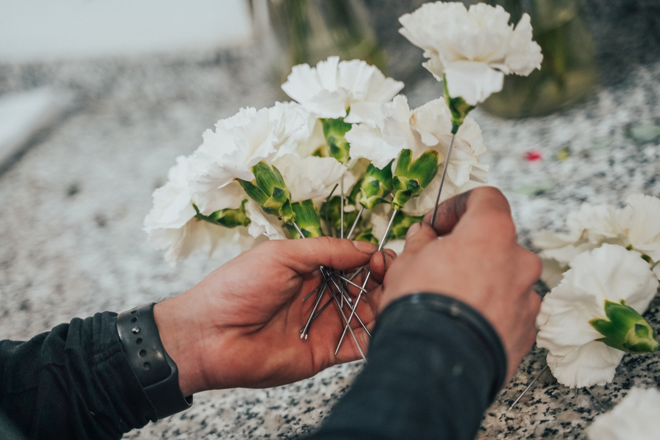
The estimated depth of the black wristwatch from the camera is 330 mm.
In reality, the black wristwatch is 21 mm wide.
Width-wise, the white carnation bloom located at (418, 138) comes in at 77 mm.
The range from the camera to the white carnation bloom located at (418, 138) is 299 mm.
